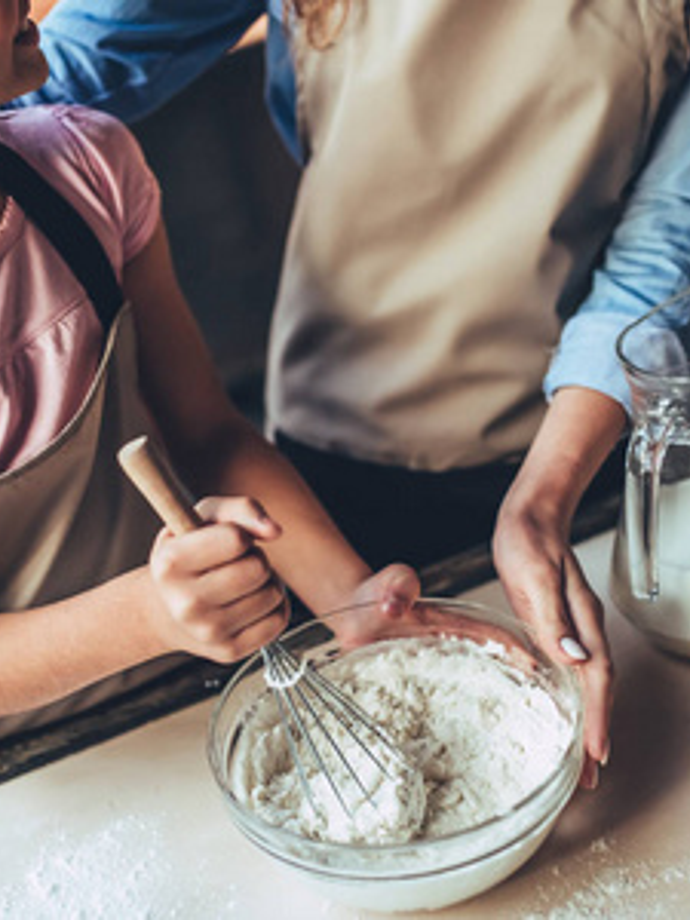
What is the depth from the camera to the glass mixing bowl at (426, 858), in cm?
77.6
